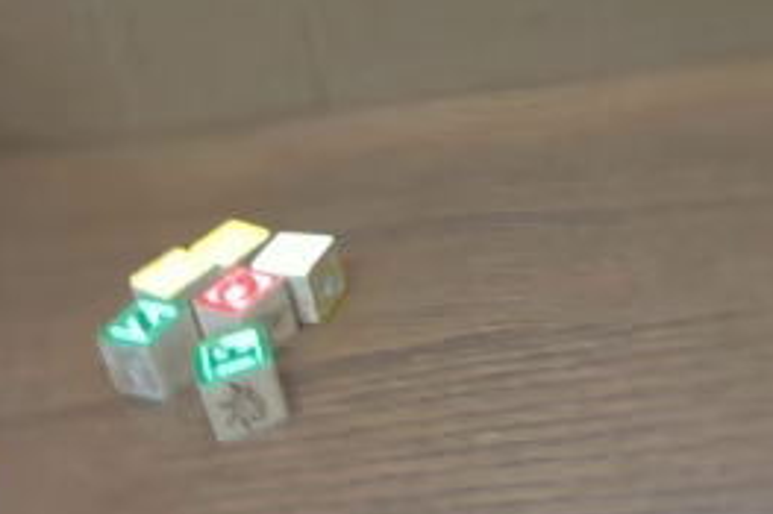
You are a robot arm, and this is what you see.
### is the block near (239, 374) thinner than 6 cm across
yep

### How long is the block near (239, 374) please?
4.0 cm

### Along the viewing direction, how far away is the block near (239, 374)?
36.7 cm

